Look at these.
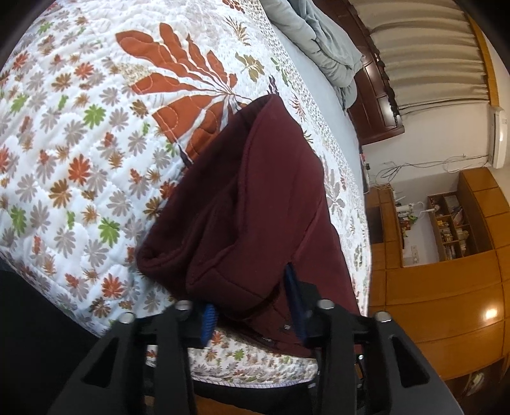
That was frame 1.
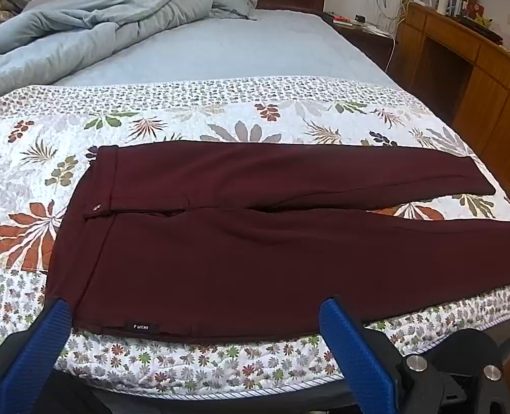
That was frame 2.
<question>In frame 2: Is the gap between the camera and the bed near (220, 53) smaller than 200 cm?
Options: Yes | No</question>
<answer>Yes</answer>
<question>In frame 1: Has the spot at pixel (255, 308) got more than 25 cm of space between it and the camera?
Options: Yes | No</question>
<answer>No</answer>
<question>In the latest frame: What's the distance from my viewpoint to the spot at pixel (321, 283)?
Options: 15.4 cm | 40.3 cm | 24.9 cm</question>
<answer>40.3 cm</answer>
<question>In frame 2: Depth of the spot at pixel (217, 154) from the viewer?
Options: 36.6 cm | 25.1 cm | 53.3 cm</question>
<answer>53.3 cm</answer>
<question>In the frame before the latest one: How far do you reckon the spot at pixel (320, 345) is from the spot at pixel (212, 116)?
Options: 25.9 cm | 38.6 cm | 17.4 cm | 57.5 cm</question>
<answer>17.4 cm</answer>
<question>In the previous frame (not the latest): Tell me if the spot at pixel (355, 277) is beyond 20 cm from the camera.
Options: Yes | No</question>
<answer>Yes</answer>
